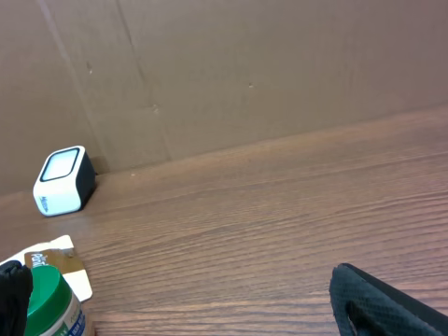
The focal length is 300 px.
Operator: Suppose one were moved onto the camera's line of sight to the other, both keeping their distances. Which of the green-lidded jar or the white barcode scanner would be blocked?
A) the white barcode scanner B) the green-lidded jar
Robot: A)
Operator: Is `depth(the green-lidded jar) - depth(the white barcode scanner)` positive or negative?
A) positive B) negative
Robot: B)
